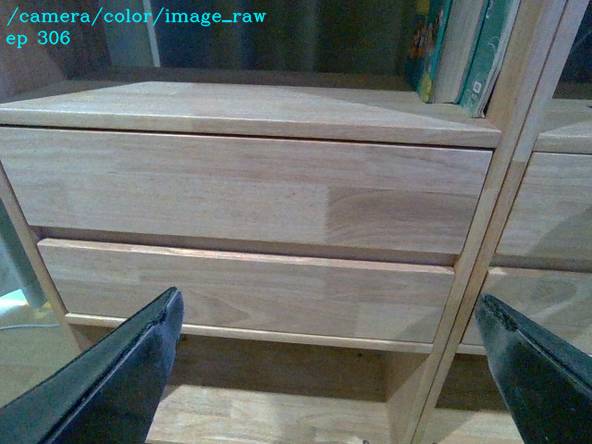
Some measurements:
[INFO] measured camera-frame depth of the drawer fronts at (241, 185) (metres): 0.42
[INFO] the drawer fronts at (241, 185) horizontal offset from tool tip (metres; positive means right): -0.07
